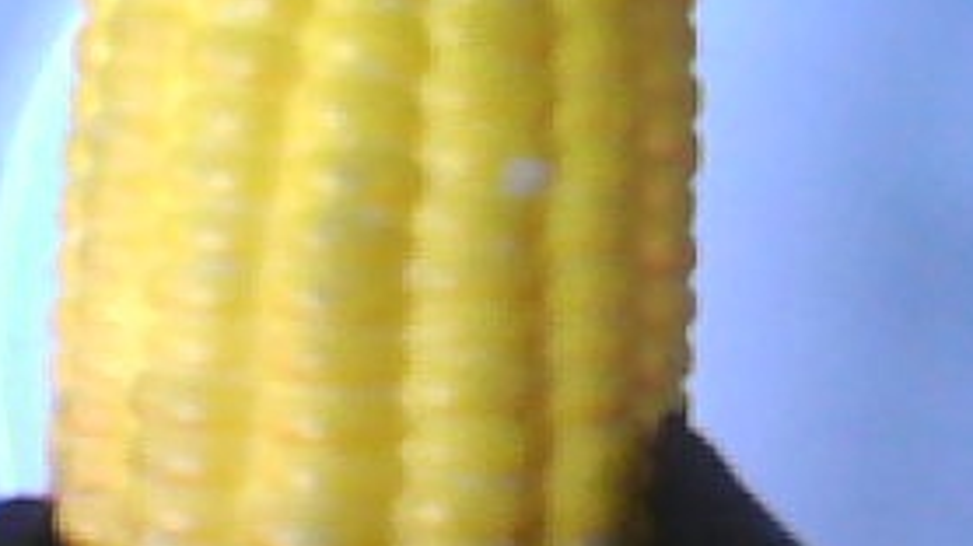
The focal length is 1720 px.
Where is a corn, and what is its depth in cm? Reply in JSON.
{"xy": [372, 271], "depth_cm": 9.5}
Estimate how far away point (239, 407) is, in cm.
9.5
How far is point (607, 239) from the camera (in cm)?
10.1
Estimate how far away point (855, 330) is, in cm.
20.5
